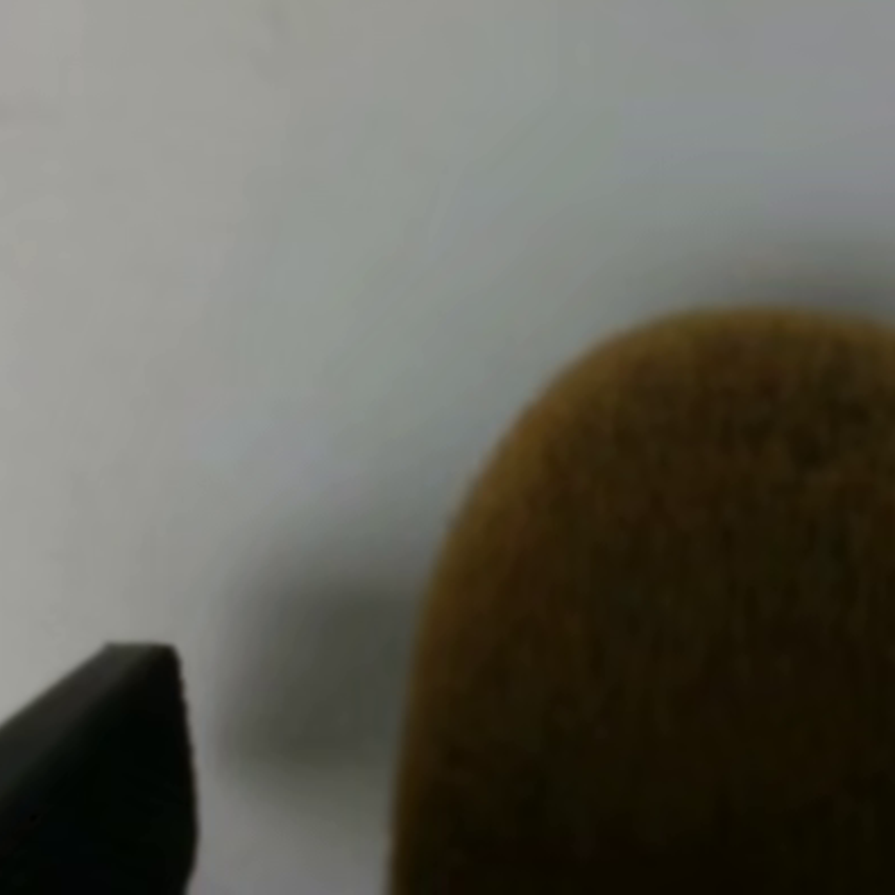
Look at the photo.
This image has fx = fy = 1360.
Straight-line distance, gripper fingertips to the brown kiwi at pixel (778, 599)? It's 35mm.
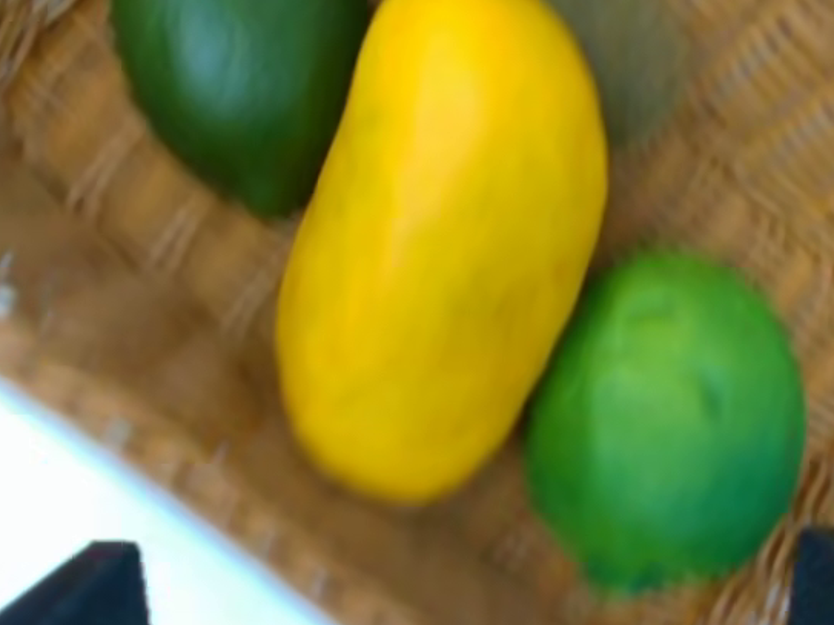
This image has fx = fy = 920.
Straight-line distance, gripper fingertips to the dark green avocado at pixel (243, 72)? It's 124mm.
